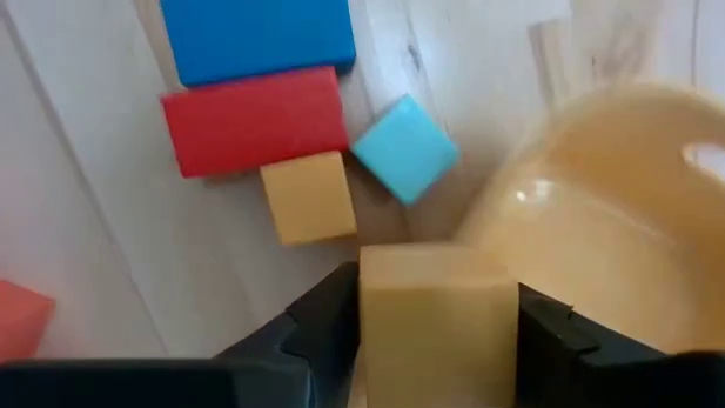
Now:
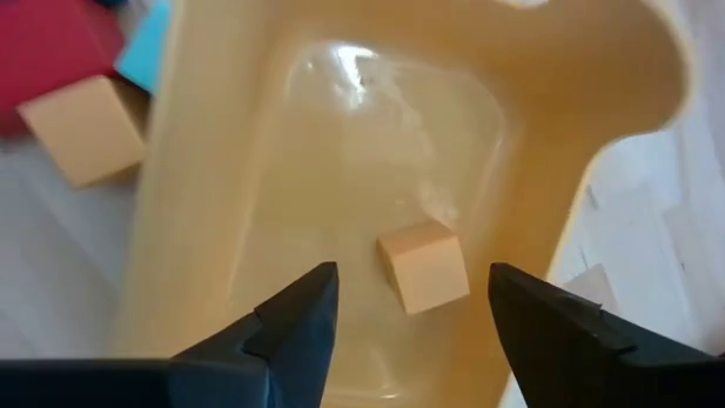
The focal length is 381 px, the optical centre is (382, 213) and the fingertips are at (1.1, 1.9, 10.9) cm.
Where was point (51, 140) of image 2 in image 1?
[276, 199]
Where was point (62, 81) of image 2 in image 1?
[304, 150]
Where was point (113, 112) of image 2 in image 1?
[339, 186]
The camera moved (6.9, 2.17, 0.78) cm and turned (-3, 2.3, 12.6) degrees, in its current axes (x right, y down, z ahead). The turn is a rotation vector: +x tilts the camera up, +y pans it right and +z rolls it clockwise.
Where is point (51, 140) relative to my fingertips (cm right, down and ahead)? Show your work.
In image 1: (276, 199)
Lens distortion: small
With the camera's turn undone = (276, 199) rotated by (3, -2.3, -12.6) degrees = (257, 204)
Disparity in x = 257 - 51 = 206 px
Pixels from centre = 257 - 382 = -125 px
Depth = (focal length * move right - pixels from centre * move ahead) / disparity = (381 * 6.9 - (-125) * 0.78) / 206 = (2628.9 - (-97.5)) / 206 = 2726.4 / 206 = 13.2 cm
Right of the camera ~ -11.6 cm
Down from the camera ~ -2.6 cm
Offset = (right, down, depth) - fingertips = (-11.6, -2.6, 13.2) - (1.1, 1.9, 10.9) = (-12.7, -4.5, 2.3) cm
Would closing now pinch that exact spot? no
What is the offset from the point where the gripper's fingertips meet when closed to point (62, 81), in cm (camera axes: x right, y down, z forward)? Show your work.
In image 1: (304, 150)
Lens distortion: small
With the camera's turn undone = (304, 150) rotated by (3, -2.3, -12.6) degrees = (273, 149)
Disparity in x = 273 - 62 = 211 px
Pixels from centre = 273 - 382 = -109 px
Depth = (focal length * move right - pixels from centre * move ahead) / disparity = (381 * 6.9 - (-109) * 0.78) / 211 = (2628.9 - (-85.02)) / 211 = 2713.92 / 211 = 12.9 cm
Right of the camera ~ -11.0 cm
Down from the camera ~ -4.5 cm
Offset = (right, down, depth) - fingertips = (-11.0, -4.5, 12.9) - (1.1, 1.9, 10.9) = (-12.1, -6.4, 2.0) cm
Would closing now pinch that exact spot? no
